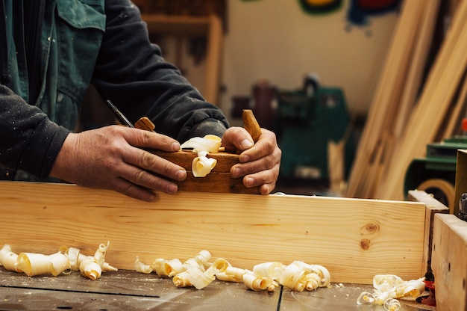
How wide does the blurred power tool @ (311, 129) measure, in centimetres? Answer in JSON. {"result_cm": 33.0}
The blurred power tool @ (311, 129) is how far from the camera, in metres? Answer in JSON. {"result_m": 2.669}
